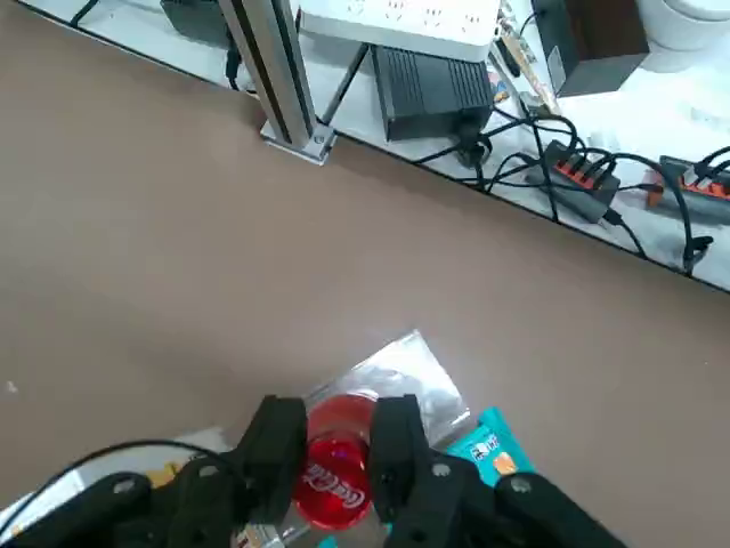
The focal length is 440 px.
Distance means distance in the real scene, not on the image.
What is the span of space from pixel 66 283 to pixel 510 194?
0.517 m

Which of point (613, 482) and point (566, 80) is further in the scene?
point (566, 80)

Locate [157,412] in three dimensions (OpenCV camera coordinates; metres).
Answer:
(-0.222, 0.142, 0.463)

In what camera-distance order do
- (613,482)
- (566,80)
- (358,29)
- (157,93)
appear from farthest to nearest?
1. (157,93)
2. (566,80)
3. (358,29)
4. (613,482)

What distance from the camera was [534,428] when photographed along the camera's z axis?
1.492 feet

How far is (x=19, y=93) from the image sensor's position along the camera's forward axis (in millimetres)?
552

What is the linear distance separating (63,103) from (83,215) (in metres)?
0.157

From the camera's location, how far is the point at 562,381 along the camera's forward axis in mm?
465

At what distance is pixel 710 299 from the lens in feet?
1.584

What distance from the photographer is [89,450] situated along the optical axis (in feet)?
1.495

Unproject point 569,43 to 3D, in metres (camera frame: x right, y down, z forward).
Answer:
(0.227, -0.265, 0.493)

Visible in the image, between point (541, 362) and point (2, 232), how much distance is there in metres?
0.629

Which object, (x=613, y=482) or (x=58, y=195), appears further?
(x=58, y=195)

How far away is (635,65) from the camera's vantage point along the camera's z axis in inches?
19.50

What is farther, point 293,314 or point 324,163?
point 324,163

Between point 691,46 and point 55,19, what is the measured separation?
78.8cm

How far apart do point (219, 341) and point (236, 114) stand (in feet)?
0.908

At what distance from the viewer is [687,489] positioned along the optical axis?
0.440 meters

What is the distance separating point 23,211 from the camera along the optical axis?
51.5 cm

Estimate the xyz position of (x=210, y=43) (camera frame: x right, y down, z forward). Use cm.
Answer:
(-20.4, -30.2, 56.3)

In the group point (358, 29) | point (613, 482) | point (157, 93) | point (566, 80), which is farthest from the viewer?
point (157, 93)

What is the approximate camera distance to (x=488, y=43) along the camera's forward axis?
1.543ft

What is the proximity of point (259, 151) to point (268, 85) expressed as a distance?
12.3cm
